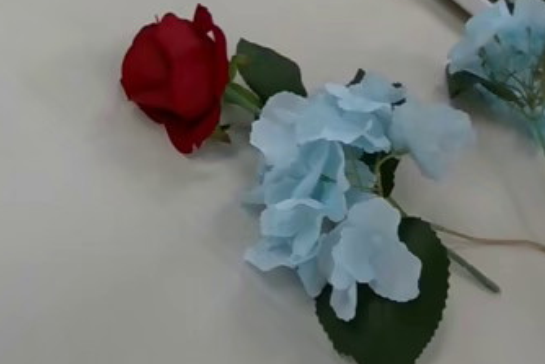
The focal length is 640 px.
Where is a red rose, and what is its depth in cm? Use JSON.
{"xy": [181, 77], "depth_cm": 39.9}
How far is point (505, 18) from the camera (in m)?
0.61
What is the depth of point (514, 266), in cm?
52.1
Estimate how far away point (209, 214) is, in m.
0.41
